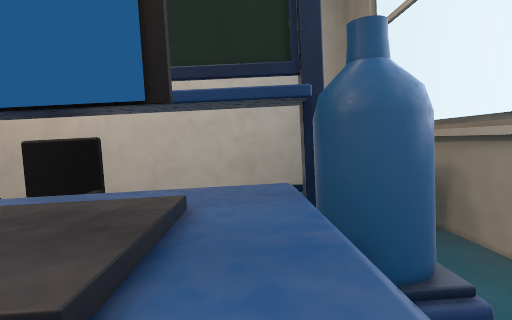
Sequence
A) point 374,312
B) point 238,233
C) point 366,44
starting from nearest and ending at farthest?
point 374,312 → point 238,233 → point 366,44

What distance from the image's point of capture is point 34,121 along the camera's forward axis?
5026 millimetres

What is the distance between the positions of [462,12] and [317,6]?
5.889 ft

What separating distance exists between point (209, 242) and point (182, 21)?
4.209ft

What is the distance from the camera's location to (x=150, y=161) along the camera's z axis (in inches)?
201.64

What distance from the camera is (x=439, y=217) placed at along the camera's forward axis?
9.450 feet

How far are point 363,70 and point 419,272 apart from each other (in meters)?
0.52

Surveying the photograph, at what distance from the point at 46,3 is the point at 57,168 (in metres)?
1.77

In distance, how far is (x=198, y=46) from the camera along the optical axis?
4.475ft

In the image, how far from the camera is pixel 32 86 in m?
0.43

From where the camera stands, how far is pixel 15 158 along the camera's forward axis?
505.4 centimetres

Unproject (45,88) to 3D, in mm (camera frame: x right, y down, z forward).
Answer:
(-293, -100, 431)

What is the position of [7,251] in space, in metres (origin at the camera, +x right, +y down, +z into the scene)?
(-0.197, 0.073, 0.245)

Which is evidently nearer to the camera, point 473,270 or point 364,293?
point 364,293

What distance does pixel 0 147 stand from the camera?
5036mm

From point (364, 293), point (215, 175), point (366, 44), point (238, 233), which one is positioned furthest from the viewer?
point (215, 175)

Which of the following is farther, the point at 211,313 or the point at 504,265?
the point at 504,265

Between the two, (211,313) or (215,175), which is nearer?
(211,313)

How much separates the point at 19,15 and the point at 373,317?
544 millimetres

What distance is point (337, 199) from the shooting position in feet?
2.62

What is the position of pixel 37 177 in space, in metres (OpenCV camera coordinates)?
(-1.344, 0.108, 1.901)

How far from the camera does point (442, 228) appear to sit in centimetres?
283.8

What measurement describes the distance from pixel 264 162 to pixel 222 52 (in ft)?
12.65
